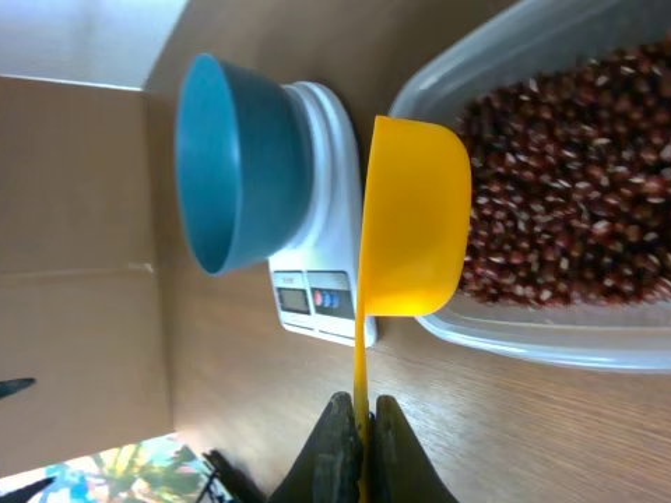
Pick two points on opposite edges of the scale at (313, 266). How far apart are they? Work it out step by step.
Actual span ≈ 21.8 cm
Edges: (309, 335), (325, 86)
Apparent span = √((325 − 309)² + (335 − 86)²) = 250 px
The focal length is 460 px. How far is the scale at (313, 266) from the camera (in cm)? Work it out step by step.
Distance = focal length × actual span ÷ apparent span = 460 × 21.8 ÷ 250 = 40.1 cm
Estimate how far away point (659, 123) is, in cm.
15.5
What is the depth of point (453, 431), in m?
0.297
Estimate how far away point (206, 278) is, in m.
0.739
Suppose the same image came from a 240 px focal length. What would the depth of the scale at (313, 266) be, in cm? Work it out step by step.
Distance = focal length × actual span ÷ apparent span = 240 × 21.8 ÷ 250 = 20.9 cm
